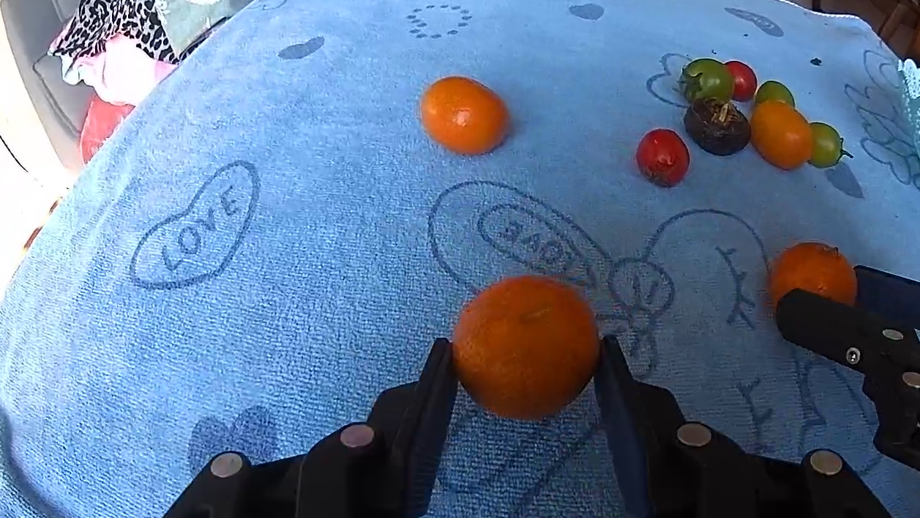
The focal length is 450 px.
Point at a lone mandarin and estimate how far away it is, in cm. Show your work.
Pixel: (465, 116)
Opposite edges: (425, 90), (502, 142)
Size in the image = sqrt((502 - 425)**2 + (142 - 90)**2) = 93 px
Real size ~ 4.3 cm
Distance from the camera = focal length * real size / size in the image = 450 * 4.3 / 93 = 20.8 cm
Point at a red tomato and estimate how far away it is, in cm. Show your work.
Pixel: (662, 156)
Opposite edges: (642, 138), (685, 175)
Size in the image = sqrt((685 - 642)**2 + (175 - 138)**2) = 57 px
Real size ~ 2.7 cm
Distance from the camera = focal length * real size / size in the image = 450 * 2.7 / 57 = 21.3 cm
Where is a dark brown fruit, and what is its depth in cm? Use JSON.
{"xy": [717, 127], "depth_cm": 22.2}
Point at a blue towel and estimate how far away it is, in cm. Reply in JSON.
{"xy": [252, 338], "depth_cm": 13.5}
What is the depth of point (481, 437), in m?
0.126
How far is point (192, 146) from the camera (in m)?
0.199
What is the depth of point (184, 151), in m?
0.196
